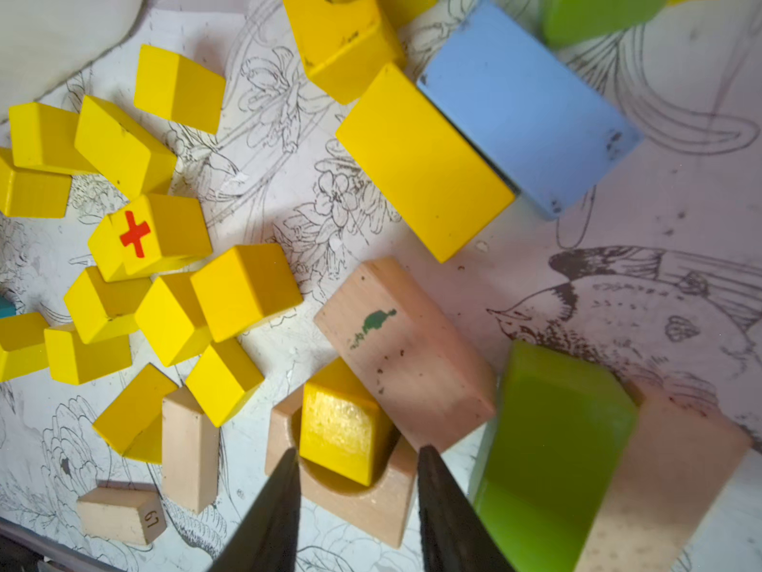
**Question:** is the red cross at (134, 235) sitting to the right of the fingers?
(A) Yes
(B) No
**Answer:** (B) No

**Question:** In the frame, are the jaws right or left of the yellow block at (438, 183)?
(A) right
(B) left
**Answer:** (B) left

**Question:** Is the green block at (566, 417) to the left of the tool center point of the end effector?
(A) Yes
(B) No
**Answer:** (B) No

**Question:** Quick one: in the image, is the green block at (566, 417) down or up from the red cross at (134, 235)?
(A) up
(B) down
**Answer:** (B) down

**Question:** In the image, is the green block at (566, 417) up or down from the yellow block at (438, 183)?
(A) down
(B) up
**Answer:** (A) down

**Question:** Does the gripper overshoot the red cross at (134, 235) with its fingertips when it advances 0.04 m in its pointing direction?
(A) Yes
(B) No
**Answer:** (B) No

